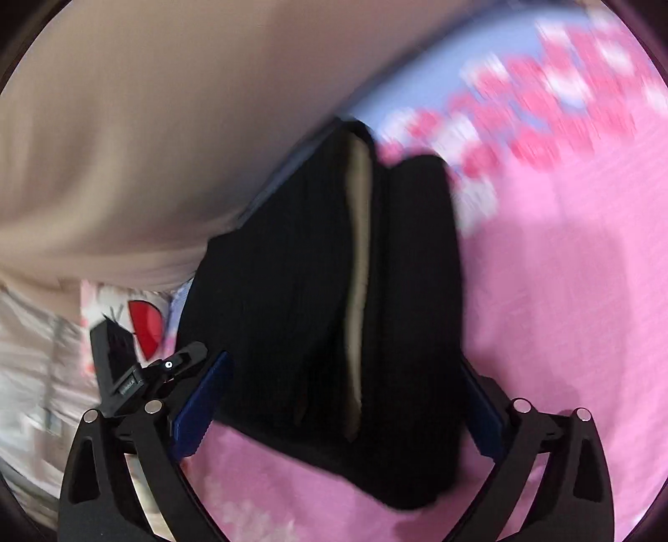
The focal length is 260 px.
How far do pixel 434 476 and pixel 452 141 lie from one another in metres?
0.192

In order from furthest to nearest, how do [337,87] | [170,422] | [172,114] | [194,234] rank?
[194,234] > [337,87] > [172,114] > [170,422]

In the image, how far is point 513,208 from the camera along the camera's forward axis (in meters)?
0.102

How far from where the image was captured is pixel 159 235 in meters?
0.287

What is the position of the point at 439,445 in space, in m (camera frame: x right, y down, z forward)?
(0.045, 0.072, 0.089)

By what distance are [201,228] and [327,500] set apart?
347mm

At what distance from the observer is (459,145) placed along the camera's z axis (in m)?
0.135

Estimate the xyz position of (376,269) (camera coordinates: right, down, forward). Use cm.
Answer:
(2.2, -0.6, 13.7)

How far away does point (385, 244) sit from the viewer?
14.2 centimetres

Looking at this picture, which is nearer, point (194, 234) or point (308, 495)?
point (308, 495)

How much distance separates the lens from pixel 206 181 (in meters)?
0.243

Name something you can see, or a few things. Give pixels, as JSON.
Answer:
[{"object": "pants", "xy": [283, 292]}]

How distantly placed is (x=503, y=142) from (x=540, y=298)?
0.306 ft

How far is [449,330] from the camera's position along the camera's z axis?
0.105m

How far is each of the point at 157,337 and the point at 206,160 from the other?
0.624 meters

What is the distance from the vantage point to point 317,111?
211 mm

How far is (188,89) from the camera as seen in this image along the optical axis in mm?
139

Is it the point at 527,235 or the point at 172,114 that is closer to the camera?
the point at 527,235
